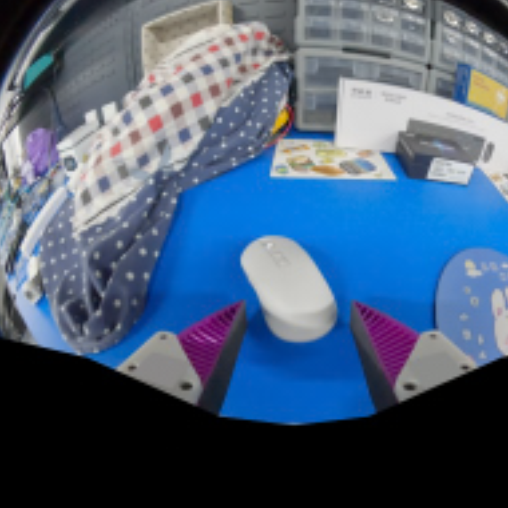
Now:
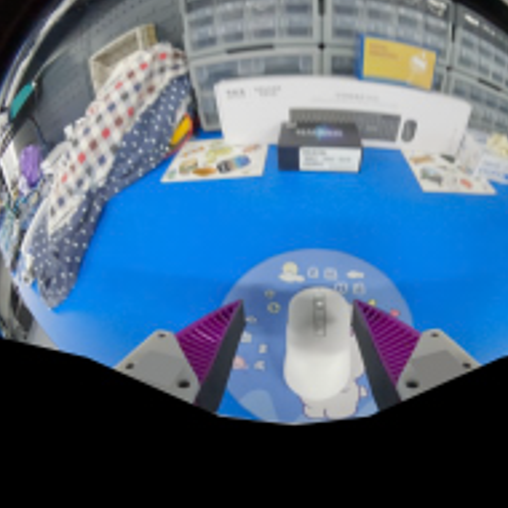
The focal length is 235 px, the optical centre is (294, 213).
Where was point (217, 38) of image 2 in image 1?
[333, 33]
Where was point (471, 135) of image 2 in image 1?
out of view
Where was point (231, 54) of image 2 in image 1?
[346, 53]
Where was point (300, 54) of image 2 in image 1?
[412, 70]
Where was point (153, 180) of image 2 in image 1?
[254, 173]
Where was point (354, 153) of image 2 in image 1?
[468, 168]
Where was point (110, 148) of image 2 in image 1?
[200, 121]
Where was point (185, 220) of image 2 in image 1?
[339, 222]
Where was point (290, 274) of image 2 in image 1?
[471, 270]
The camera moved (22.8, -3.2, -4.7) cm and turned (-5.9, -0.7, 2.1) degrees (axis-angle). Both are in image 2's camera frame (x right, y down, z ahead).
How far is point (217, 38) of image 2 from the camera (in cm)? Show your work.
Match in image 1: (333, 33)
Lens distortion: too large to triangulate
Depth by eye ≈ 35.9 cm
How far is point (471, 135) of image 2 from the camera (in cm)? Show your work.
Match in image 1: out of view, so can't triangulate
Depth by eye ≈ 39.5 cm
